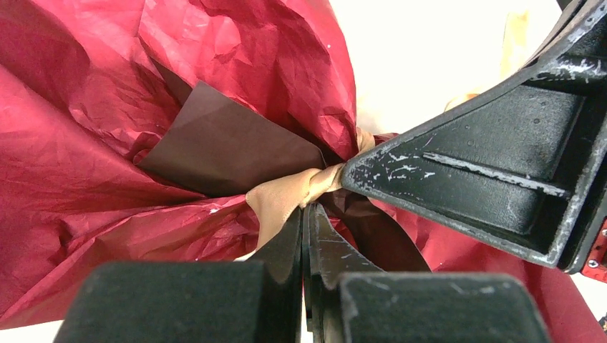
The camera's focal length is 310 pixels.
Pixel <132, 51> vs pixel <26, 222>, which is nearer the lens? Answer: Pixel <26, 222> is closer.
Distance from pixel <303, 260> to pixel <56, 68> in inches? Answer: About 7.2 inches.
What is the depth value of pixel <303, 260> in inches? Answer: Close to 3.5 inches.
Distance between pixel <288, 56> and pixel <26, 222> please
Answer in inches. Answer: About 5.9 inches.
